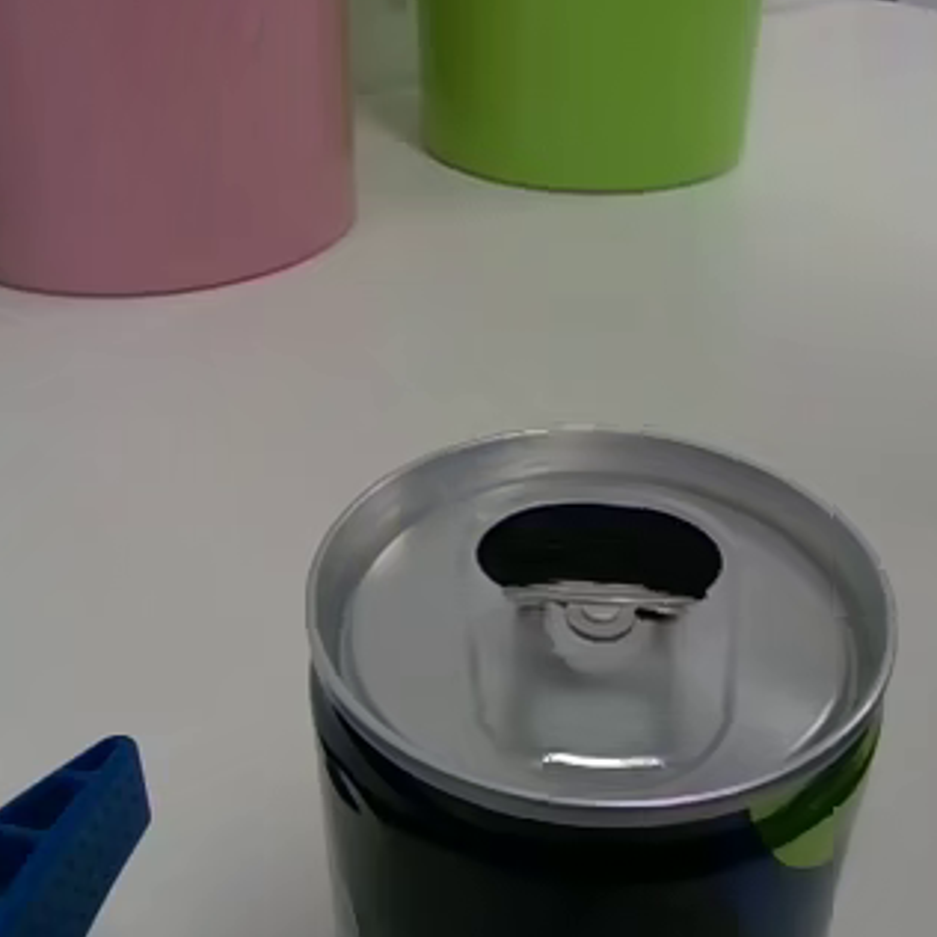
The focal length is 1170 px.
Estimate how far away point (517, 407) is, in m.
0.336
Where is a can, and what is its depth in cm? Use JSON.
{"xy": [600, 873], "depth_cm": 8.8}
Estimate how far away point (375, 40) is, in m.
0.591
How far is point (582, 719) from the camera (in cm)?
9.5
